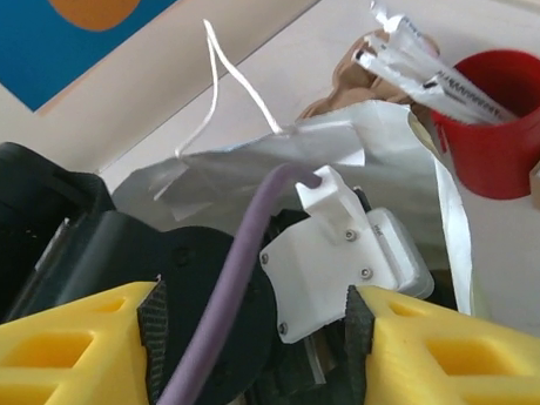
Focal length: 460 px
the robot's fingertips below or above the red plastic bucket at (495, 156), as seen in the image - below
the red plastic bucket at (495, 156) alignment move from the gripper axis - 8.4 in to the right; 4.9 in down
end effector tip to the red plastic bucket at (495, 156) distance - 15.0 in
